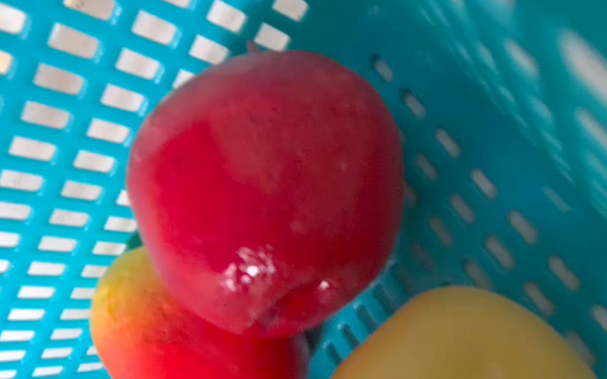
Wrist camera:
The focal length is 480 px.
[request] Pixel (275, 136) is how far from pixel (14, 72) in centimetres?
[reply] 7.7 cm
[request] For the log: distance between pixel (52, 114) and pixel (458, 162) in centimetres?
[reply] 10.5 cm
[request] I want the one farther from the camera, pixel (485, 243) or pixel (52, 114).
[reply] pixel (52, 114)
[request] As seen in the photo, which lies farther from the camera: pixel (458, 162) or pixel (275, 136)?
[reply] pixel (458, 162)
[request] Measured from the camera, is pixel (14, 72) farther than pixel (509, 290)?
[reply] yes
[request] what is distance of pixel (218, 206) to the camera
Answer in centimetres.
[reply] 9.2 cm
